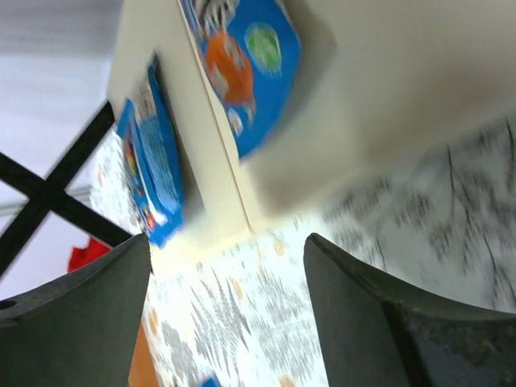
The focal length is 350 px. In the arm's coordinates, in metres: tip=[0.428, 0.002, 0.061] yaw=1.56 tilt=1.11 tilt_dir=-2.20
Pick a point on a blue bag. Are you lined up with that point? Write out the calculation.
Blue bag: pixel (145, 128)
Spot straight below the gripper: (327, 213)
Gap right in the image ≈ -0.141 m
Gap up in the image ≈ 0.030 m
Image right, in the arm's axes = (cos(yaw), sin(yaw)) = (cos(1.56), sin(1.56)) = (0.011, 1.000)
Image up, in the arm's axes = (-sin(yaw), cos(yaw)) = (-1.000, 0.011)
Move = gap right * image right + gap up * image up = -0.141 * (0.011, 1.000) + 0.030 * (-1.000, 0.011) = (-0.032, -0.141) m
Goal = tip + move = (0.428, 0.002) + (-0.032, -0.141) = (0.396, -0.139) m
Length of the move = sqrt((-0.032)^2 + (-0.141)^2) = 0.145 m
Lined up (within 0.02 m)? 0.145 >= 0.02, so no
